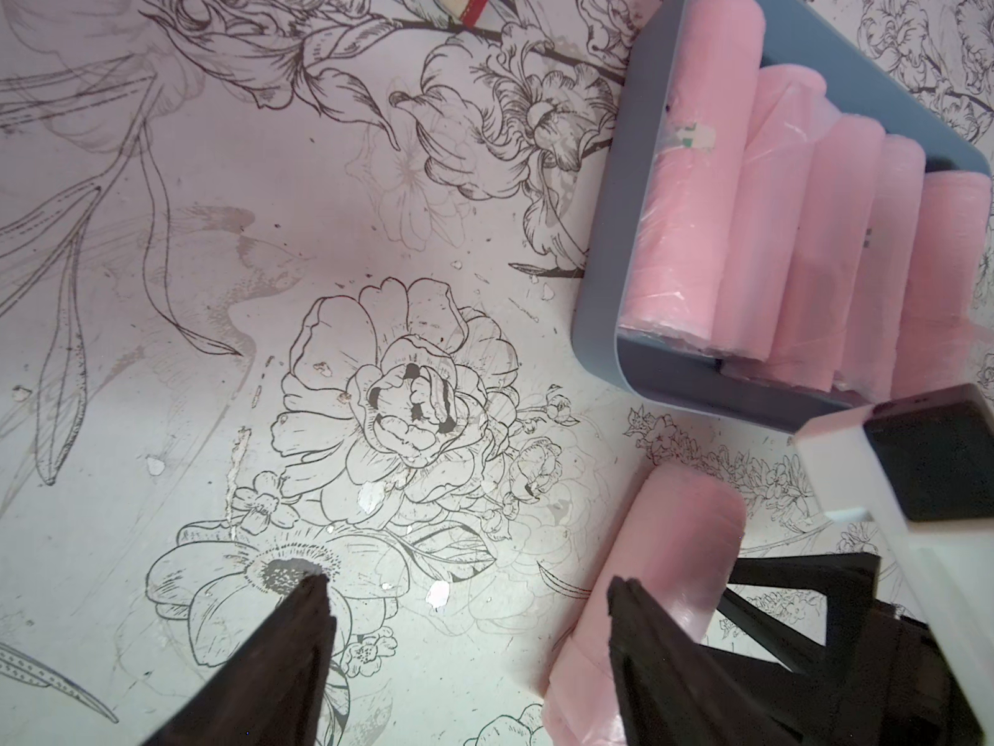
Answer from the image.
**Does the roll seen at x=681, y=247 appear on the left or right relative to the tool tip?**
right

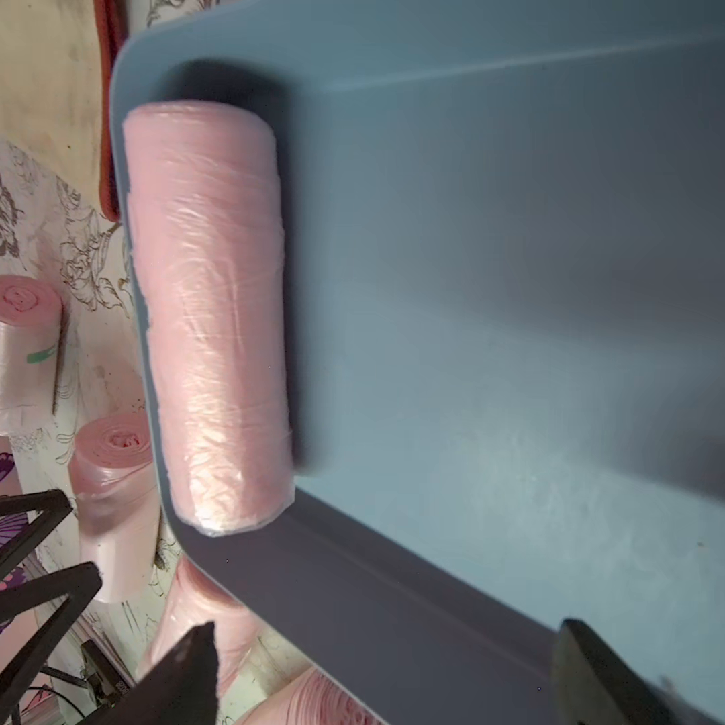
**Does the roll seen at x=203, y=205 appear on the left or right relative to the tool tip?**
left

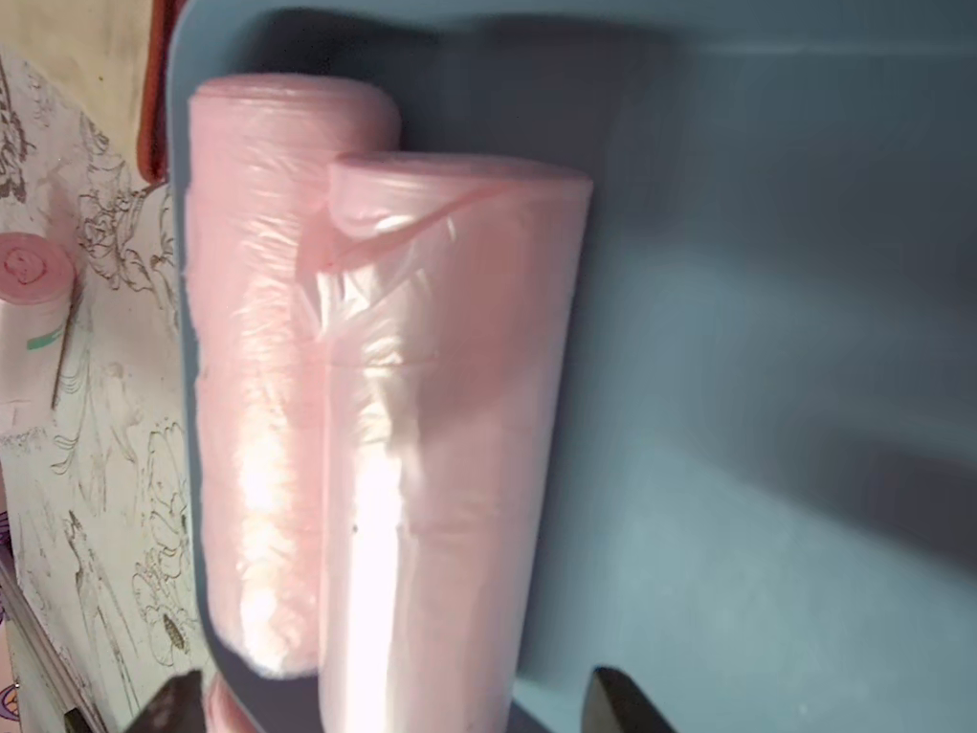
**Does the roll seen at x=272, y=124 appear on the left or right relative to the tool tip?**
left

